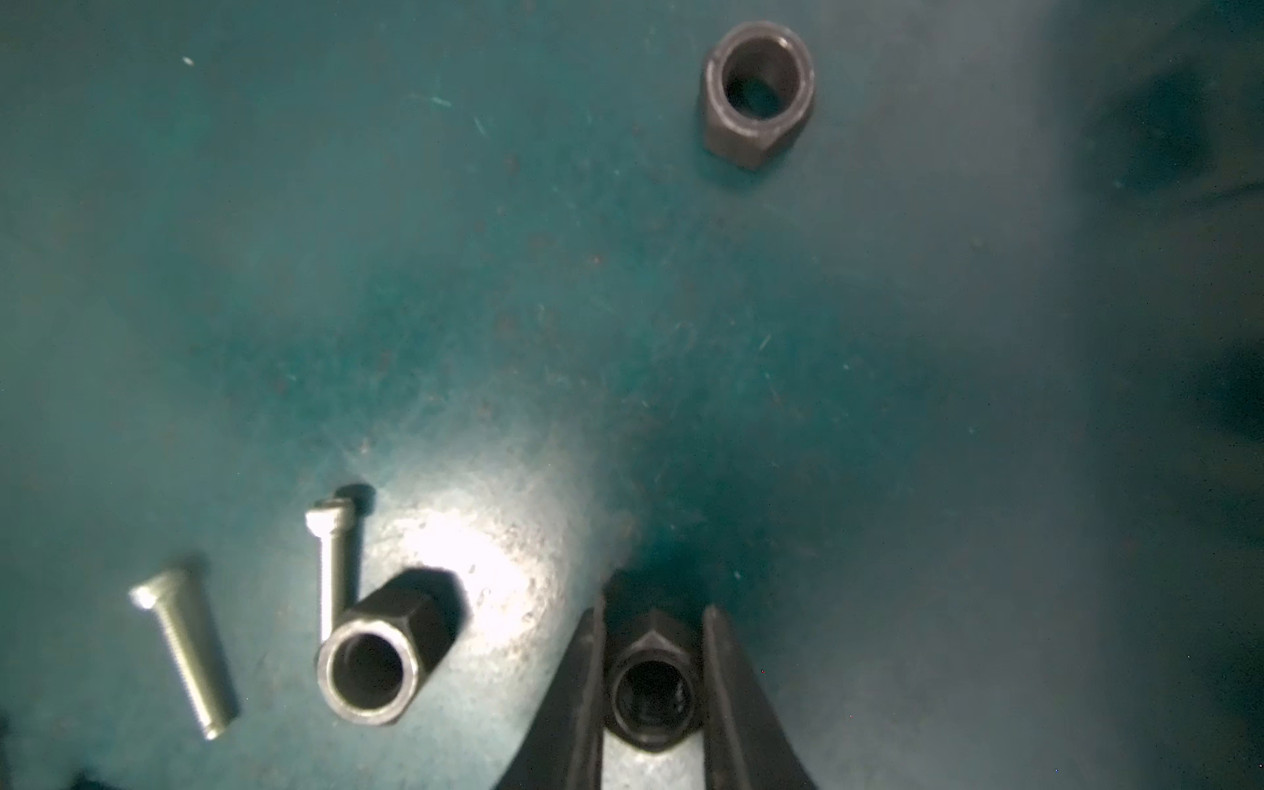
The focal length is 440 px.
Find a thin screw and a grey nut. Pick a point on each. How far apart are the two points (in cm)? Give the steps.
Thin screw: pixel (155, 596), depth ≈ 9.7 cm
Grey nut: pixel (761, 58), depth ≈ 9.0 cm
Gap across the image ≈ 16.8 cm
Depth gap = 9.7 − 9.0 = 0.7 cm
Straight-line distance = √(gap across the image² + depth gap²) = √(16.8² + 0.7²) = 16.8 cm
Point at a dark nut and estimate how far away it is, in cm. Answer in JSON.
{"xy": [656, 648], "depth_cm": 7.9}
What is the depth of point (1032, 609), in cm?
9.7
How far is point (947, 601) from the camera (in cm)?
9.8
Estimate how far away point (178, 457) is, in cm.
10.2
